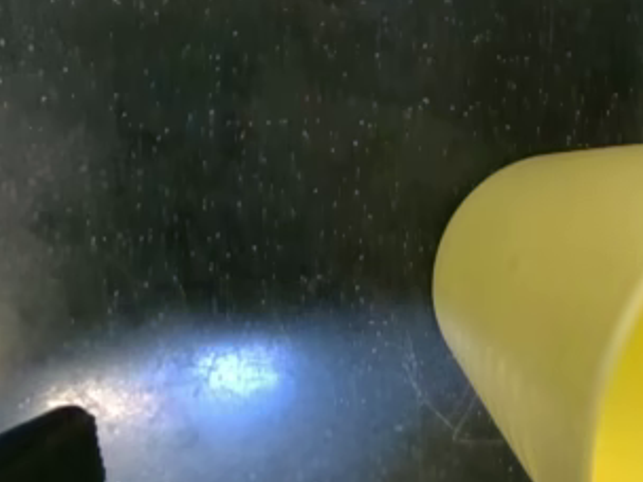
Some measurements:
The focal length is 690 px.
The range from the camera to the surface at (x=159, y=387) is 15 centimeters.
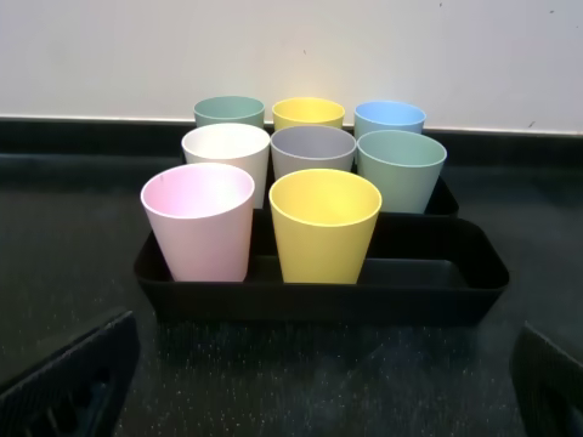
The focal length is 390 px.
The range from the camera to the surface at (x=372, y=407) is 23 centimeters.
